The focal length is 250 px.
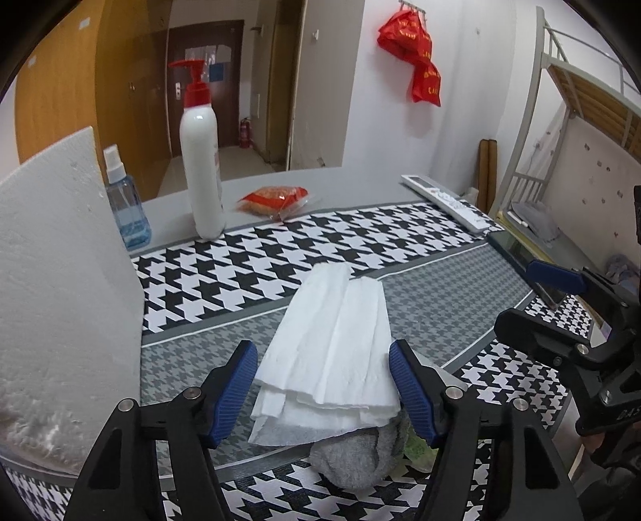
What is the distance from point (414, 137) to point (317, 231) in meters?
1.445

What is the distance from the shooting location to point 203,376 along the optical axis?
0.148 meters

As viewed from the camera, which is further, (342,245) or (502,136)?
(502,136)

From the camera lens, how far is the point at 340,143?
1218 mm

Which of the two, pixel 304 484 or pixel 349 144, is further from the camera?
pixel 349 144

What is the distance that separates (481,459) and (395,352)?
12.6cm

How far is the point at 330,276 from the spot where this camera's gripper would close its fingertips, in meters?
0.064

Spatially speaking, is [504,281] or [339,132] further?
[339,132]

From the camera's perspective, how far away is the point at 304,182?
0.385 m

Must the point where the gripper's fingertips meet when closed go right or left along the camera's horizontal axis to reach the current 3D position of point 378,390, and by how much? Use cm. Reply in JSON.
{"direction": "right", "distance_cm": 2.6}

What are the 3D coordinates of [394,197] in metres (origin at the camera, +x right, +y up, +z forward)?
(0.119, 0.134, 0.382)

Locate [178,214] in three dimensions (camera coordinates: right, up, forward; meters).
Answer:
(-0.199, 0.089, 0.293)

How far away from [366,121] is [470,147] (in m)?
1.076

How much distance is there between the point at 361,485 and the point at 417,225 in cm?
31.5

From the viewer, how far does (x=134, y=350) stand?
139 mm

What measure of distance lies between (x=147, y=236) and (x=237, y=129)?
141.24 inches

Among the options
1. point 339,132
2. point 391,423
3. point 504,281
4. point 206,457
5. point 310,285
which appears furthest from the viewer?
point 339,132

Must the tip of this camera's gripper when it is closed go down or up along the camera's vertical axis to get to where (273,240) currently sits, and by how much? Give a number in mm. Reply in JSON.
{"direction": "up", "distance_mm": 77}

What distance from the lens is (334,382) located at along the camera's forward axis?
0.109 meters

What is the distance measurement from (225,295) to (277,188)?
17.2cm

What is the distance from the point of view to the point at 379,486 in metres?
0.106

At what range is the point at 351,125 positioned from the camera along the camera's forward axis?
1.117 metres

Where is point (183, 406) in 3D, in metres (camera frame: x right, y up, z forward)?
(-0.045, -0.041, 0.062)

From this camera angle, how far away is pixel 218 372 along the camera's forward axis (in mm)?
83

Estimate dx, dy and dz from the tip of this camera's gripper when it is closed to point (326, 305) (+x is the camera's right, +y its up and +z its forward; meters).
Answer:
(0.003, 0.018, 0.026)

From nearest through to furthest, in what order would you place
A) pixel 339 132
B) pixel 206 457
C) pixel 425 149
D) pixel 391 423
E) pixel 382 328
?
pixel 206 457 → pixel 391 423 → pixel 382 328 → pixel 339 132 → pixel 425 149

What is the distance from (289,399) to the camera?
10.6 cm
